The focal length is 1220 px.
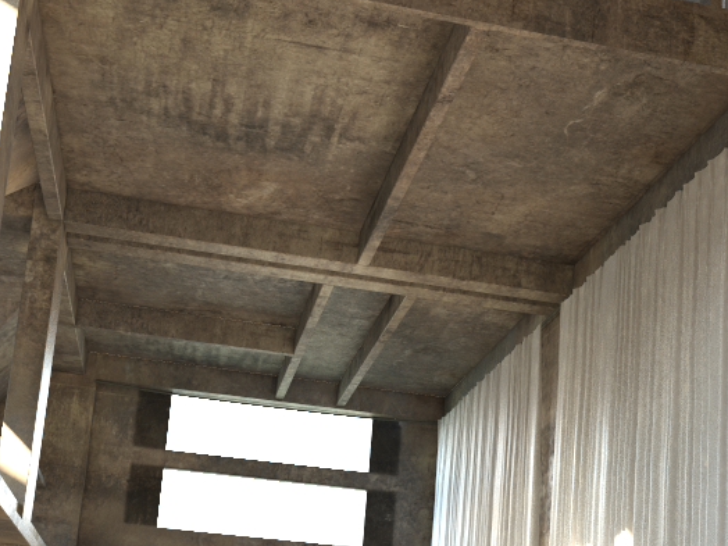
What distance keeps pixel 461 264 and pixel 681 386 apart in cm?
592

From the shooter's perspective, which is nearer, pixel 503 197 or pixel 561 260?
pixel 503 197

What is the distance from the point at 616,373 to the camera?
17.1 meters

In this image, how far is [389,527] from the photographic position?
91.7 feet

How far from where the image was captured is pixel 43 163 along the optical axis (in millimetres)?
17284

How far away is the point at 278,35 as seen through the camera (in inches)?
580

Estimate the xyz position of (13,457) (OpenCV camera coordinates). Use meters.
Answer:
(-5.10, 2.68, 17.82)

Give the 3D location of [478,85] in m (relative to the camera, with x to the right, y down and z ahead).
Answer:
(1.40, -2.23, 15.33)

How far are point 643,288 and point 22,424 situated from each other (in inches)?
359

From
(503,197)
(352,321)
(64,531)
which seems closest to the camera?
(503,197)

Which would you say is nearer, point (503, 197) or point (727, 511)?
point (727, 511)

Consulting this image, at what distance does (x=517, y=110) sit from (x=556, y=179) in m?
2.02

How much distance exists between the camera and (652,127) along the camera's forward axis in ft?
52.0

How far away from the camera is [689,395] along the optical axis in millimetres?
14399

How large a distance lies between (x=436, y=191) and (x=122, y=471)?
12535mm

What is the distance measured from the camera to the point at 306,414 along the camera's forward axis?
57273 millimetres

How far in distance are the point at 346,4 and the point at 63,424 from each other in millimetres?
15942

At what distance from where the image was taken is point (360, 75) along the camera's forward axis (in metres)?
15.4

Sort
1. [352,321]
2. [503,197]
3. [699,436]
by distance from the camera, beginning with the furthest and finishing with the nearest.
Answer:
[352,321], [503,197], [699,436]

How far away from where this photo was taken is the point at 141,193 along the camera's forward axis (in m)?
19.3

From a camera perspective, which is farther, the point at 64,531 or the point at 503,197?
the point at 64,531

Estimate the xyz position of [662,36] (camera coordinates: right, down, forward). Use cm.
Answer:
(315, -245, 1334)

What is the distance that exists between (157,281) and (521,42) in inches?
419
